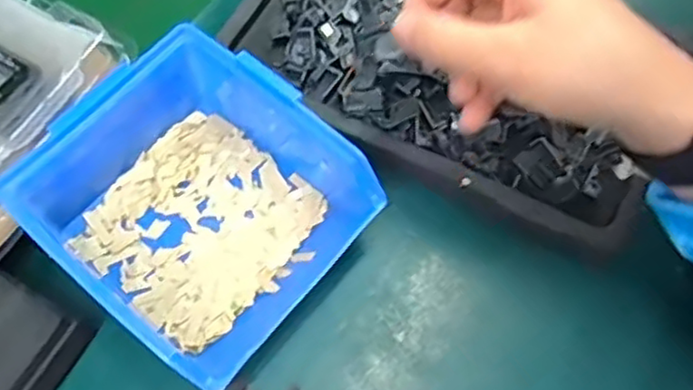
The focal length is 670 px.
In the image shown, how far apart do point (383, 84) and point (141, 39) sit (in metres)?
0.476

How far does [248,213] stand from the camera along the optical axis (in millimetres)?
356

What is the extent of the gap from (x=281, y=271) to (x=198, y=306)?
44mm

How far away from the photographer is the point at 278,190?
0.364m

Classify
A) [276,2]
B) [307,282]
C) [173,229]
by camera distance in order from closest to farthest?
[307,282]
[173,229]
[276,2]

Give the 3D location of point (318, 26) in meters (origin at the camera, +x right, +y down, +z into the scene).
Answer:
(-0.016, -0.096, 0.381)

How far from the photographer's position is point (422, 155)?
0.355 m

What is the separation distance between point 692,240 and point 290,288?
187 millimetres

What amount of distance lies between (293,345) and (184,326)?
0.054 meters

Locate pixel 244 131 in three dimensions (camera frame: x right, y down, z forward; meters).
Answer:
(-0.057, -0.035, 0.377)

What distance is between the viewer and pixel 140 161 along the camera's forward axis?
363mm

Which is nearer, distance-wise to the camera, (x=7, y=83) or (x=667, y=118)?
(x=667, y=118)

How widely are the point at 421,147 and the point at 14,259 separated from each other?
0.675 feet

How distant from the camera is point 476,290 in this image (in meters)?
0.351

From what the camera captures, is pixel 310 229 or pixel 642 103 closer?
pixel 642 103

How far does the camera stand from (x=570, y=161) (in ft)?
1.173

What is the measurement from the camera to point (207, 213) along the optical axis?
1.165 ft

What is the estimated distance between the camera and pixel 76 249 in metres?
0.349

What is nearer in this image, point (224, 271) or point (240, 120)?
point (224, 271)

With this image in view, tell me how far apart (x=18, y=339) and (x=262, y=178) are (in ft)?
0.457

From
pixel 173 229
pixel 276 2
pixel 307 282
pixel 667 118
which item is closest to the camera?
pixel 667 118

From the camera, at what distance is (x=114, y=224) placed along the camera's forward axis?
1.153 feet

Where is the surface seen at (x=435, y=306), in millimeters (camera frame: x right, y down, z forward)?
(46, 57, 346)
